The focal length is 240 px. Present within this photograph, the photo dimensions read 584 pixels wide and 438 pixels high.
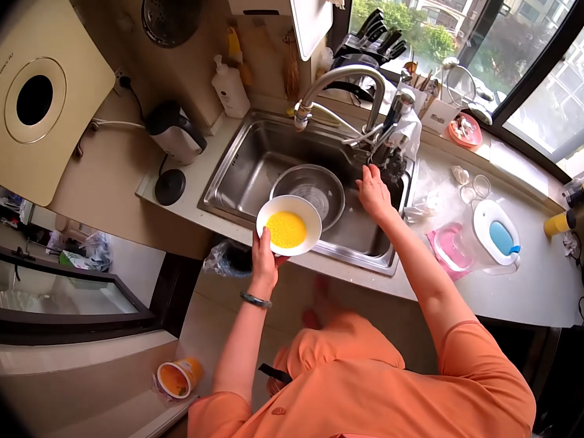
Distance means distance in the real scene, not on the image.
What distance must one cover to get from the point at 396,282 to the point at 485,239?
0.310m

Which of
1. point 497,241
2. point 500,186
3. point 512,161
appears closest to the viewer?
point 497,241

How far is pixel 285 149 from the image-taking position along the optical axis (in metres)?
1.221

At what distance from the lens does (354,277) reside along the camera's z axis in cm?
66.8

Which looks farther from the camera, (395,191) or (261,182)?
(261,182)

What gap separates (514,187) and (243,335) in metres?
1.098

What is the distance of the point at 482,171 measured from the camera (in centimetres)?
71.1

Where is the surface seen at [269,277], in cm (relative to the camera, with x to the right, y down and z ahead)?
(-4.5, 11.2, 44.9)

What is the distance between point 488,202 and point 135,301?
6.709 feet

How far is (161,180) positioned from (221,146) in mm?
261

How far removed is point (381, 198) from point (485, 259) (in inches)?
15.95

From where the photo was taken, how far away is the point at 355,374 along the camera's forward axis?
310 mm

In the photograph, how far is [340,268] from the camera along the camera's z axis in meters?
0.680

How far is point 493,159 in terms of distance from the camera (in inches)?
24.91

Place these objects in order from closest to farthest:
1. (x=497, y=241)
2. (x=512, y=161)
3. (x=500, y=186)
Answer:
(x=497, y=241), (x=512, y=161), (x=500, y=186)

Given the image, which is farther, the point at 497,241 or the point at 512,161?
the point at 512,161

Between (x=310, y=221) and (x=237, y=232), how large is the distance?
299 millimetres

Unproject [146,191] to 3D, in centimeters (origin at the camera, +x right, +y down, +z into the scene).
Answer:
(-57.4, -9.9, 80.3)

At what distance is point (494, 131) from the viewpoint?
0.645m

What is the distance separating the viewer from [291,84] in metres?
0.688

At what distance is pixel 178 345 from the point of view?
4.482 feet

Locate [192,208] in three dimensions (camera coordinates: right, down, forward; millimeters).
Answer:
(-344, -34, 773)
